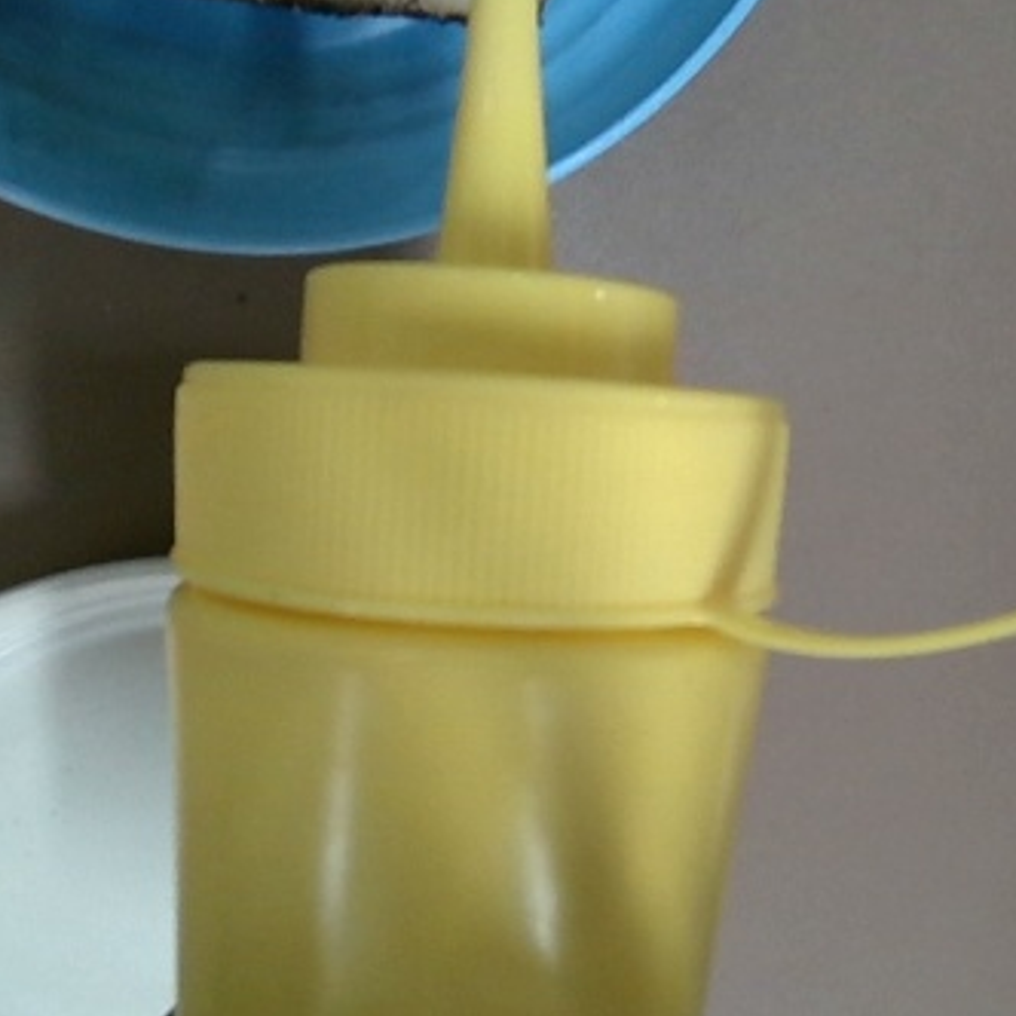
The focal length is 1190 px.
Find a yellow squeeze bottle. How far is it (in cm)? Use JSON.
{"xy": [460, 702], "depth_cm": 7.8}
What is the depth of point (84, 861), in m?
0.281
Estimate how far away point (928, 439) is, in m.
0.282
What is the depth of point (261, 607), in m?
0.080
